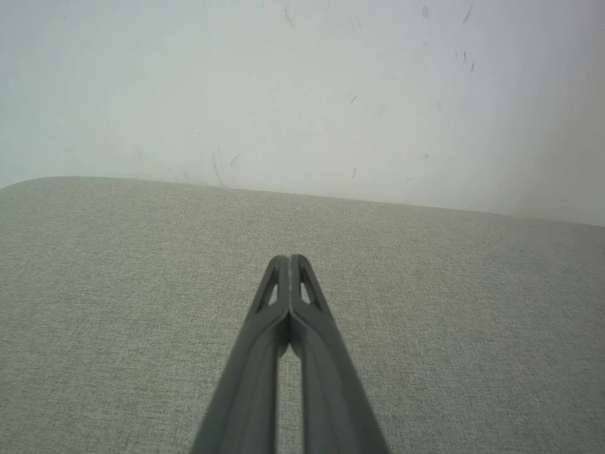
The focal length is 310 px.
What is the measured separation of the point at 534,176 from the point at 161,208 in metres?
0.665

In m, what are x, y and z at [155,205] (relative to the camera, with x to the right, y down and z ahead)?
(-0.187, -0.028, 0.392)

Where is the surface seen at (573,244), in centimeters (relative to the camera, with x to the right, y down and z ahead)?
(37.2, 2.4, 42.0)

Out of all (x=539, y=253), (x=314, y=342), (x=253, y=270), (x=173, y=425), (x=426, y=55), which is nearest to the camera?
(x=314, y=342)

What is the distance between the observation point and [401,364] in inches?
8.93

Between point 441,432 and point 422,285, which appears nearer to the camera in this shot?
point 441,432

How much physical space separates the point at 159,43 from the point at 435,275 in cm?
52.3

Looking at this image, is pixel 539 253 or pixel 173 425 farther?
pixel 539 253

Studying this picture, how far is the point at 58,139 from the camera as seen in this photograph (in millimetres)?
570

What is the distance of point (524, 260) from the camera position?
358 mm

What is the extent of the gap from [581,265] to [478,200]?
0.279m

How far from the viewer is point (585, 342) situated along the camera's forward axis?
0.853ft

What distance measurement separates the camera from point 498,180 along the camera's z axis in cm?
60.3

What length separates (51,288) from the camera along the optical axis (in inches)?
10.03

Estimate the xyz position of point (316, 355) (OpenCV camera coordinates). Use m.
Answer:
(0.003, 0.028, 0.068)

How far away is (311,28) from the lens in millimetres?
465

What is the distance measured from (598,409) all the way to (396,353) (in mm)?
146

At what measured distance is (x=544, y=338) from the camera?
25.8 cm

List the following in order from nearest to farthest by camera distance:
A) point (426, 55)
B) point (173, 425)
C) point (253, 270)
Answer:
point (173, 425), point (253, 270), point (426, 55)

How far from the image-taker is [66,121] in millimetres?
550

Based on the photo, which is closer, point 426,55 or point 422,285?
point 422,285

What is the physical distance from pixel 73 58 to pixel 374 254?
0.574 m

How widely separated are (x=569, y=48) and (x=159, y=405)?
70.7cm
